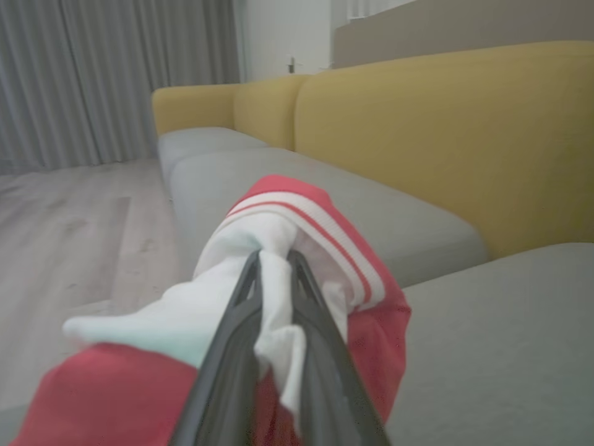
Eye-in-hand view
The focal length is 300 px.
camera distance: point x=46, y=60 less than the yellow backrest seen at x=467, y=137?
No
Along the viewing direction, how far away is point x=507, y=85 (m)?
0.61 m
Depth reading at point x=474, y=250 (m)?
0.62 m
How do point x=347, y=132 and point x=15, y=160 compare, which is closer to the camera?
Point x=347, y=132
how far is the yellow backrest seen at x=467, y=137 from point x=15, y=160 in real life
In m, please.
3.62 m
